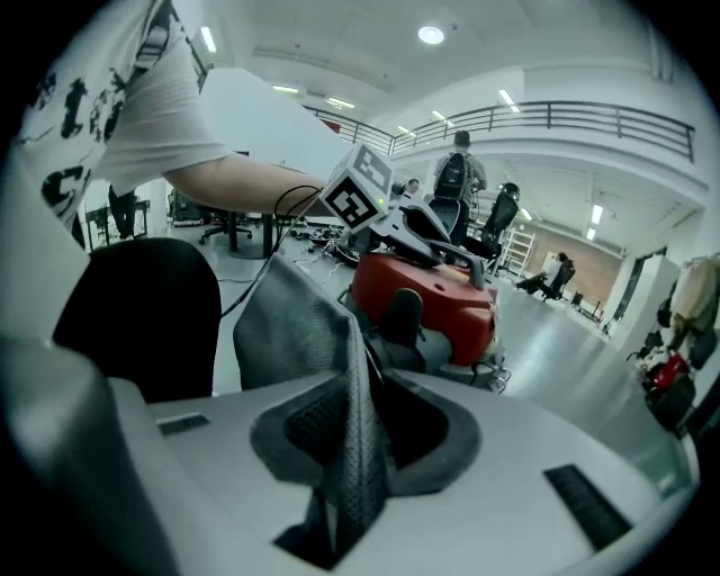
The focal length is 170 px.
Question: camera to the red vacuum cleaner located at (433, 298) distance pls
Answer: About 16.6cm

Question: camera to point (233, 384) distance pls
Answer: About 39.5cm

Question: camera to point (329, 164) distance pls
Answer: About 366.9cm

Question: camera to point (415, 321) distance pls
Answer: About 14.3cm

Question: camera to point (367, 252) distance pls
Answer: About 24.4cm

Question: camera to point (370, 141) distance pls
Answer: About 516.0cm

